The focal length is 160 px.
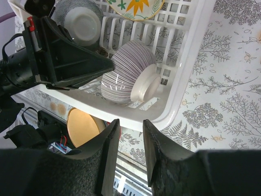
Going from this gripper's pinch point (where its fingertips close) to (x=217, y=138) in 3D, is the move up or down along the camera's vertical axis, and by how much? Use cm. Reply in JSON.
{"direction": "down", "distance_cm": 6.0}

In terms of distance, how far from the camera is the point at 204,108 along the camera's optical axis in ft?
1.072

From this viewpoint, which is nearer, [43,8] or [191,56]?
[191,56]

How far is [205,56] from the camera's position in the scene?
30.5 centimetres

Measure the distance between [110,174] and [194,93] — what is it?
11.28 inches

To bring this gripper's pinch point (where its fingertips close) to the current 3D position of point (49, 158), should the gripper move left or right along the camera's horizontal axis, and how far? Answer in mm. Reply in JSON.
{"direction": "left", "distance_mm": 17}

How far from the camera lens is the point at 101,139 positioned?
0.319 feet

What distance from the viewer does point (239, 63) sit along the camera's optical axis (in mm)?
283

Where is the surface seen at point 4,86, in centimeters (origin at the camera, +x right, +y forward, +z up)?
(-20.3, 25.1, 2.2)

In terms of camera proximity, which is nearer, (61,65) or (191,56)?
(191,56)

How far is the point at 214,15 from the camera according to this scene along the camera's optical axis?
0.933 feet

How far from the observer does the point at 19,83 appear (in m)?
0.244

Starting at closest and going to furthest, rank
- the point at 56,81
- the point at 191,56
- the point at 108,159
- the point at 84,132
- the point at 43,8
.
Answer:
the point at 108,159 < the point at 191,56 < the point at 56,81 < the point at 43,8 < the point at 84,132

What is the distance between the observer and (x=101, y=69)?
0.221 meters

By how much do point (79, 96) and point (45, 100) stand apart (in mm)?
339

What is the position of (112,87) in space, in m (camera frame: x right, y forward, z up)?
(-0.028, 0.235, 0.018)

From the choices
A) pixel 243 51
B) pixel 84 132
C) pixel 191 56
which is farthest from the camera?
pixel 84 132

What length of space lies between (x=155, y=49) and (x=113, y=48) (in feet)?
0.362

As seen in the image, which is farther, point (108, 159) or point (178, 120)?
point (178, 120)

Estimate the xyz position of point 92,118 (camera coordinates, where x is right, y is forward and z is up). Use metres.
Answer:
(-0.078, 0.318, -0.037)

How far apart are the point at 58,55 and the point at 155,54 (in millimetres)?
199

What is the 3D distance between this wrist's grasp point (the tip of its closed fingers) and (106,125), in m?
0.189

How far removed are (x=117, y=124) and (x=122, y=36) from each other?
0.926 ft

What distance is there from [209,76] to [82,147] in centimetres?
29.6

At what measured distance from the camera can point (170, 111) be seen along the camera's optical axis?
21.1cm

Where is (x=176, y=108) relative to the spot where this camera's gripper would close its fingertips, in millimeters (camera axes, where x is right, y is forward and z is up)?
(59, 59, 8)

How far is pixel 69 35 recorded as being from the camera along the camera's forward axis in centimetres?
26.4
